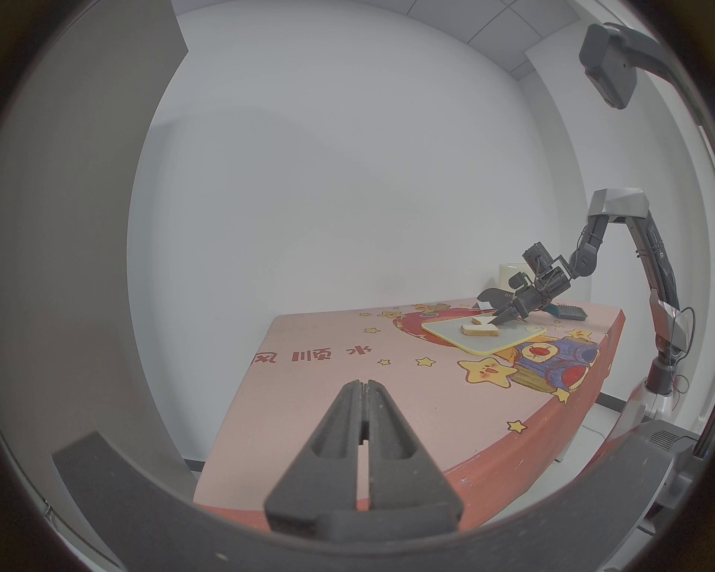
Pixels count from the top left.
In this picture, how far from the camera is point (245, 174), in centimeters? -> 55.0 centimeters.
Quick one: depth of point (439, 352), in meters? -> Its depth is about 0.314 meters.
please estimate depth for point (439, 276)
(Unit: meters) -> It's roughly 0.790 meters from the lens.
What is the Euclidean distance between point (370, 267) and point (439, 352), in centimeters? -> Straight line: 44.2 centimeters.
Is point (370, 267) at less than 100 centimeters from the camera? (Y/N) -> Y.
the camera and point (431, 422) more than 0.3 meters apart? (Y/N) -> N.
